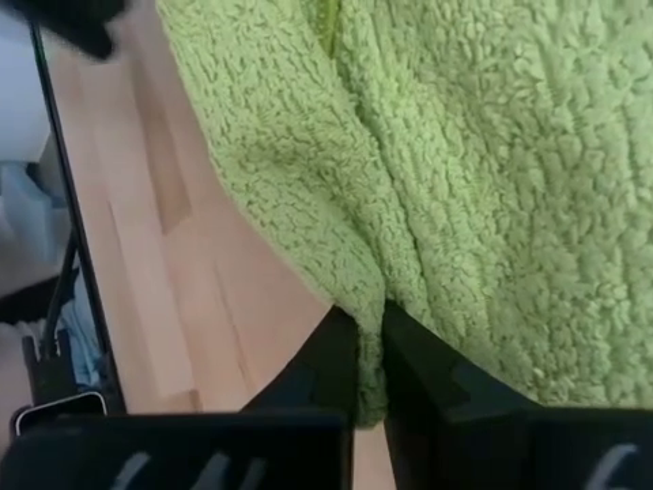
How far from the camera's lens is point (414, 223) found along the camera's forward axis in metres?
0.108

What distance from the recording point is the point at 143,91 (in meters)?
0.206

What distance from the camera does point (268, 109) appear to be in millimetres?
123

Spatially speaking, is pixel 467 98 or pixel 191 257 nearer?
pixel 467 98

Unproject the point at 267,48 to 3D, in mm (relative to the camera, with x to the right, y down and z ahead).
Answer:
(-17, -55, 123)

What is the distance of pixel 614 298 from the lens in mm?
82

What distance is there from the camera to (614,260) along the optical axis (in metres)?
0.081

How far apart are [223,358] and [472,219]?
0.394ft

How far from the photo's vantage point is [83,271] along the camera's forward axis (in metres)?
0.290

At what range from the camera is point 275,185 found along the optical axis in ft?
0.396

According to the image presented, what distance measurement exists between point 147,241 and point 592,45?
0.198 metres

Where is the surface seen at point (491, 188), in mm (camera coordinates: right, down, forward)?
(36, -12, 97)

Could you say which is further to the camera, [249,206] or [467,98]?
[249,206]

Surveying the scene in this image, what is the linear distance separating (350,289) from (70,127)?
0.879 feet

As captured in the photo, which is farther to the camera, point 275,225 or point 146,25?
point 146,25

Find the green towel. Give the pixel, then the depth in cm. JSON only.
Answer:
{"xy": [362, 294], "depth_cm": 10.1}

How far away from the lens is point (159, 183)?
0.672 feet

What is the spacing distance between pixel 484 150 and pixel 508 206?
0.044 ft
